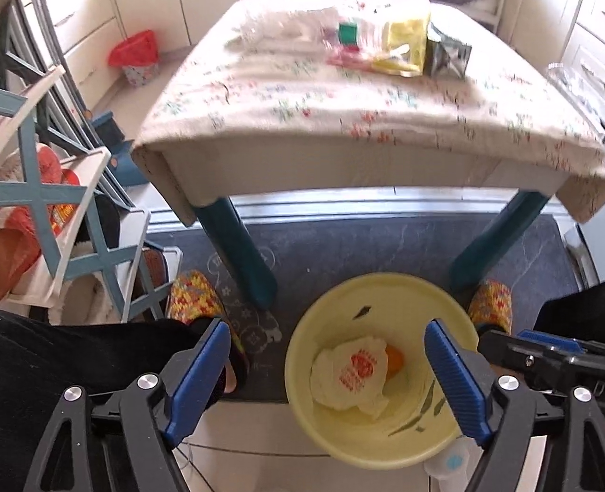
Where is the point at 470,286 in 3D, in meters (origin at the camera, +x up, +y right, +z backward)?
(-0.088, 0.357, -0.544)

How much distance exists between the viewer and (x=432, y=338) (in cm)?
10.4

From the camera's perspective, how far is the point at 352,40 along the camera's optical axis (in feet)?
0.785

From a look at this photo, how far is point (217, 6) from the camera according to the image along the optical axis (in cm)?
102.1

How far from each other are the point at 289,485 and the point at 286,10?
2.320 feet

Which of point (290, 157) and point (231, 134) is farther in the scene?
point (290, 157)

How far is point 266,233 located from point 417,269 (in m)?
0.349

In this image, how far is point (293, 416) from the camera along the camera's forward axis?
470 millimetres

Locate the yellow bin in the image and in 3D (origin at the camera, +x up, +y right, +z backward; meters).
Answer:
[377, 439], at (-0.265, 0.097, -0.323)

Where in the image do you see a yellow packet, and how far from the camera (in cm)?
[403,45], 22.8 cm

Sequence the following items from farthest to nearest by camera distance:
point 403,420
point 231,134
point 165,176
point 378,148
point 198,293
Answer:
point 198,293
point 403,420
point 165,176
point 378,148
point 231,134

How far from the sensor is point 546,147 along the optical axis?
192 mm

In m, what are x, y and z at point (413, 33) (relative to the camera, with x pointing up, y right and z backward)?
(0.217, 0.107, -0.221)

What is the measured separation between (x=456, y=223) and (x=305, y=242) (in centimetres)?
37.4

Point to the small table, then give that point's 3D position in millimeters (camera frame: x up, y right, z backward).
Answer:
(375, 127), at (88, 53, -199)

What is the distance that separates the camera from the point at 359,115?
20.1cm

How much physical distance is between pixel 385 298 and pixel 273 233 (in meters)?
0.364

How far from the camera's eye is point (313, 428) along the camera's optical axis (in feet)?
0.804

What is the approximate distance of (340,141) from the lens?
206mm

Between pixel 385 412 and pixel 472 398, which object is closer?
pixel 472 398
